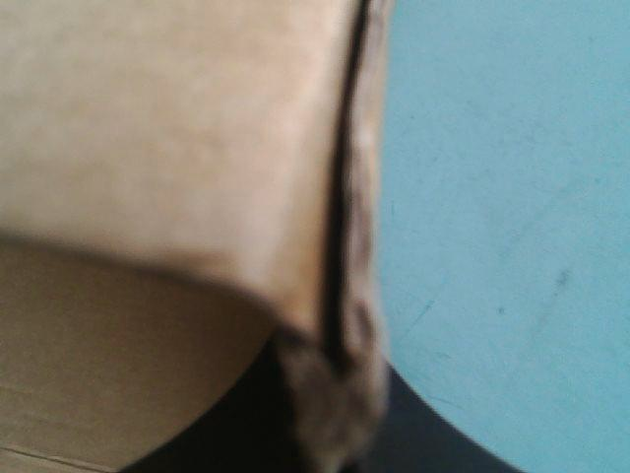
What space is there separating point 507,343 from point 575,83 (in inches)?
5.87

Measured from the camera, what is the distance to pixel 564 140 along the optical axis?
26.7 centimetres

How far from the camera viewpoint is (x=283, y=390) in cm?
8.3

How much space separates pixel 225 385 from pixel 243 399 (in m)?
0.13

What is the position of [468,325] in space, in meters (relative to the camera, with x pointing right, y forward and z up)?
(0.077, 0.245, -0.056)

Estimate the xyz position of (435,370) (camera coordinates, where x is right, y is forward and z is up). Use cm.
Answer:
(6.0, 24.0, -7.7)

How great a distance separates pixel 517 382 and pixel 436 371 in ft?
0.13

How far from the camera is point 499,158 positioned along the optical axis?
0.866ft

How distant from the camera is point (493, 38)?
27.9cm

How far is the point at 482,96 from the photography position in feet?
0.89

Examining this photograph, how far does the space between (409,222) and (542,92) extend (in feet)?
0.35

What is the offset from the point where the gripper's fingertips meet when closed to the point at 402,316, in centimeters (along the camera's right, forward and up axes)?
(4.3, 12.3, -2.0)

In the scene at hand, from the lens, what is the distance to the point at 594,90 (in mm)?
273

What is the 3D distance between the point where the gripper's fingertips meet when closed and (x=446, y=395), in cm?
14.2

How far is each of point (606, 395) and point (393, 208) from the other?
5.40 inches

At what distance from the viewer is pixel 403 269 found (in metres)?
0.25

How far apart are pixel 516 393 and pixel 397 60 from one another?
0.18m

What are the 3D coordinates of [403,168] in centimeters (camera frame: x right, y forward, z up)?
(4.8, 26.2, 2.5)

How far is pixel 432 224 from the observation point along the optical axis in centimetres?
25.6

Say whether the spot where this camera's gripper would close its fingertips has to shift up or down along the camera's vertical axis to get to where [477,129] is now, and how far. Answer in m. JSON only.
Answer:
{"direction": "up", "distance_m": 0.078}

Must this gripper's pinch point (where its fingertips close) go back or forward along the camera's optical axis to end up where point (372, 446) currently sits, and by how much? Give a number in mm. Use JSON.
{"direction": "back", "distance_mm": 55}

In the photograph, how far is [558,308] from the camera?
0.25 metres
